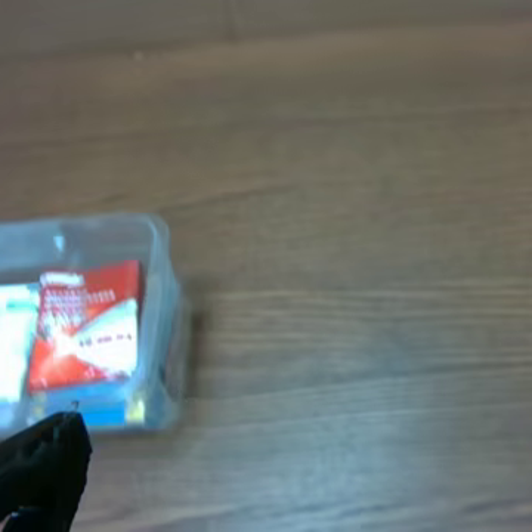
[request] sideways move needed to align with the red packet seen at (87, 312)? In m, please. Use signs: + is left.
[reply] 0.154
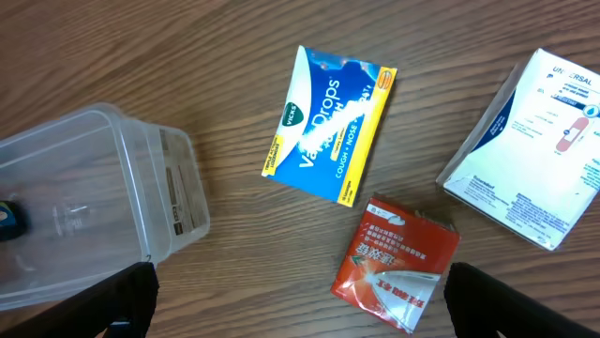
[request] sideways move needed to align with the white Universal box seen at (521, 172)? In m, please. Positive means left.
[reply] -0.149
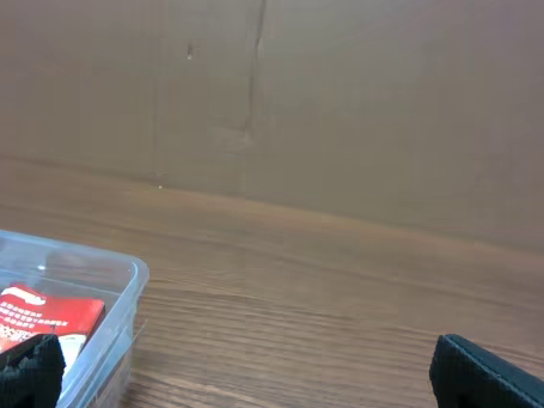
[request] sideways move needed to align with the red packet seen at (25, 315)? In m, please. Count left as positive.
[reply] 0.144
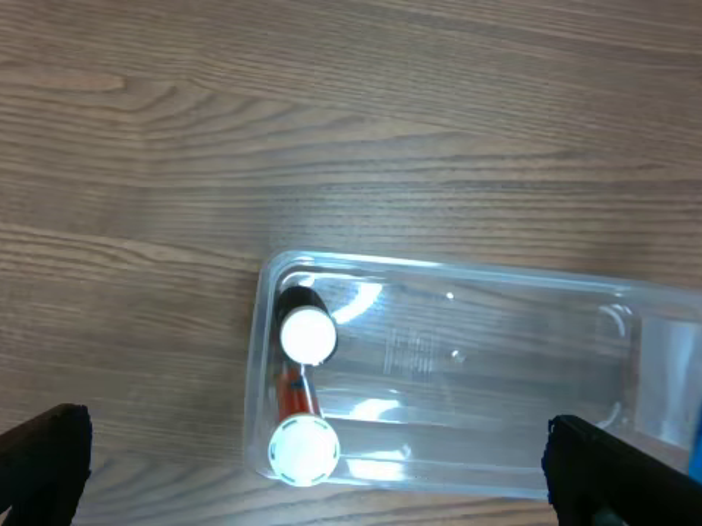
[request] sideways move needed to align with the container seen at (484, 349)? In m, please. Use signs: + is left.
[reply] -0.134
